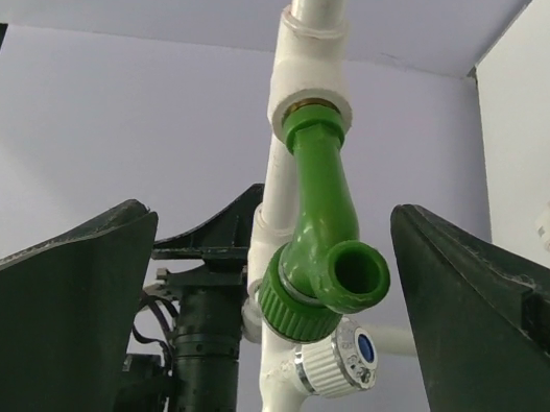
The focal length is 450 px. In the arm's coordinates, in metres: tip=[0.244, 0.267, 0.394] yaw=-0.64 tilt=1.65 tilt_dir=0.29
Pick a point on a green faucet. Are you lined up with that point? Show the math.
Green faucet: at (327, 275)
Where the gripper would land if lowered vertically: (333, 222)
Gap right in the picture: about -0.008 m
Gap up in the picture: about -0.023 m
Picture right, in the arm's axes = (cos(yaw), sin(yaw)) = (cos(-0.64), sin(-0.64)) = (0.802, -0.597)
Picture up, in the arm's axes = (-sin(yaw), cos(yaw)) = (0.597, 0.802)
Move = gap right * picture right + gap up * picture up = -0.008 * (0.802, -0.597) + (-0.023) * (0.597, 0.802) = (-0.020, -0.014) m
Goal = tip + move = (0.244, 0.267) + (-0.020, -0.014) = (0.224, 0.253) m
Distance to move = sqrt((-0.020)^2 + (-0.014)^2) = 0.024 m
Lined up (within 0.02 m)? 0.024 >= 0.02, so no
